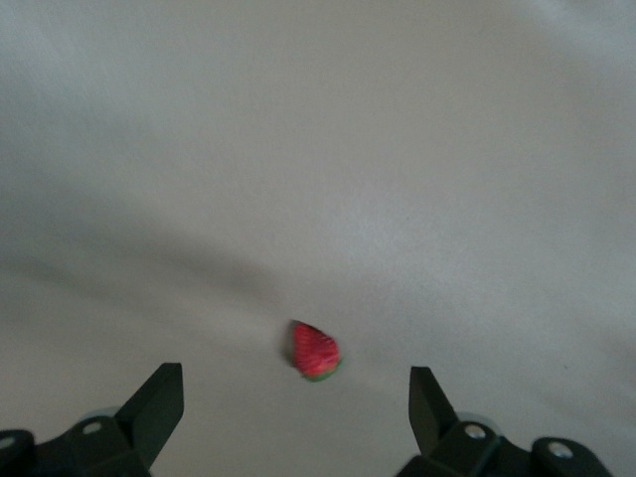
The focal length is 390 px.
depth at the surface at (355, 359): 10.7 in
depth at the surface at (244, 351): 10.0 in
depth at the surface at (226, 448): 10.2 in
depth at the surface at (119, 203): 9.0 in
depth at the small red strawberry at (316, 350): 10.4 in
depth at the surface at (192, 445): 10.0 in
